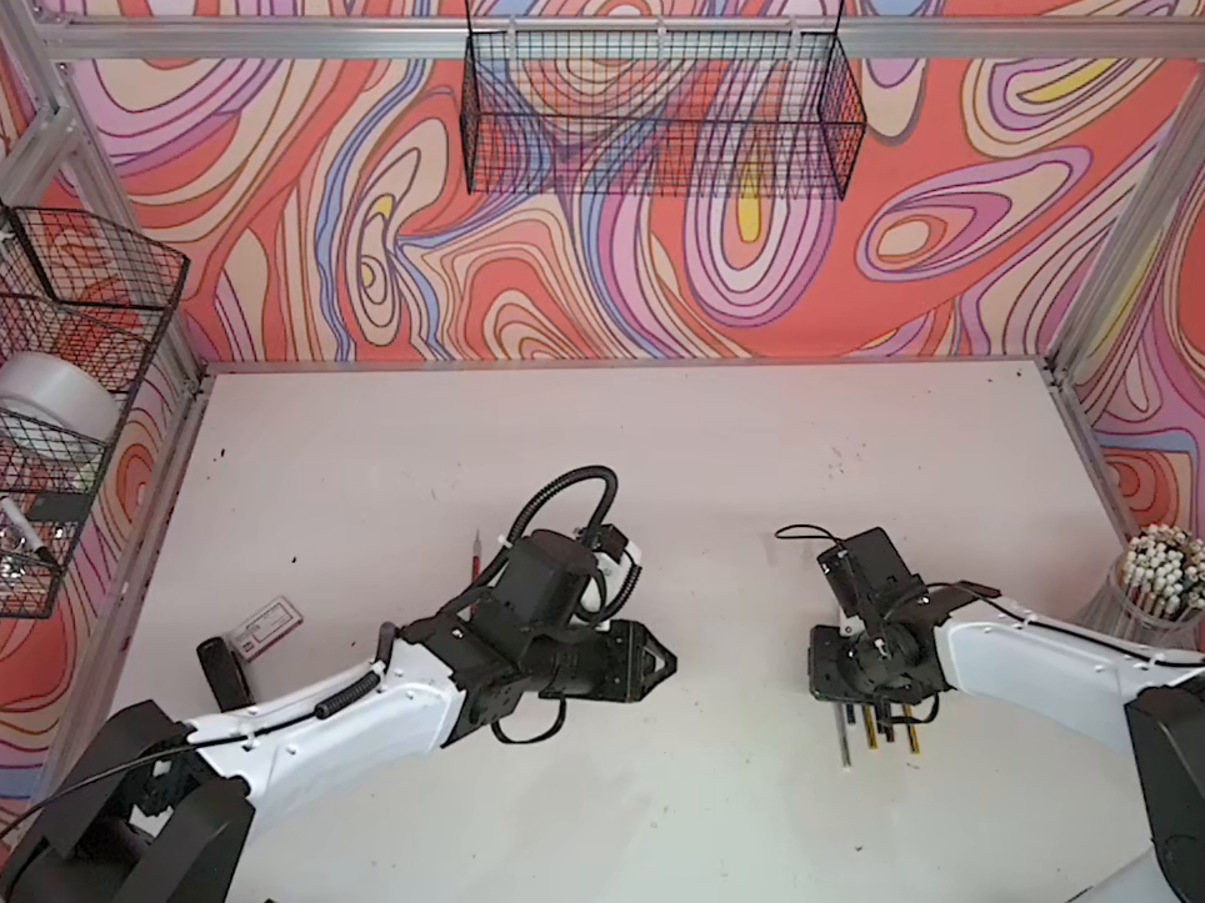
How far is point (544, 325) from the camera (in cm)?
122.5
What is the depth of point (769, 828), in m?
0.856
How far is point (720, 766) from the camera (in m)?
0.893
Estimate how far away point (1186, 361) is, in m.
1.019
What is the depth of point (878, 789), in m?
0.878
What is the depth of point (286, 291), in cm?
117.8
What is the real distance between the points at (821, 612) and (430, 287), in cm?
62.2
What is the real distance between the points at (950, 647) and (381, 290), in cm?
81.9
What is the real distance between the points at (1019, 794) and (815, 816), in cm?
19.6
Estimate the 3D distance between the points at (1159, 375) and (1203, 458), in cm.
12.3
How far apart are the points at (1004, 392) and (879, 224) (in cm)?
29.6
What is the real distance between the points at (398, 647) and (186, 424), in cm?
74.9
